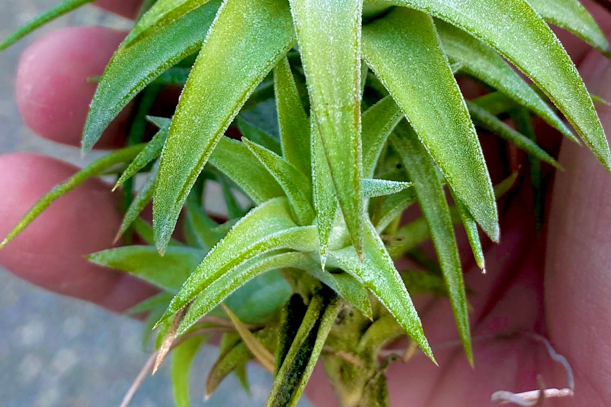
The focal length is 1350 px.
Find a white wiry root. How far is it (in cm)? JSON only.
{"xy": [541, 389], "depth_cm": 19.1}
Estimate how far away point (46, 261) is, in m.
0.235
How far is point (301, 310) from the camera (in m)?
0.179
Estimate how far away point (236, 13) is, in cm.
15.9
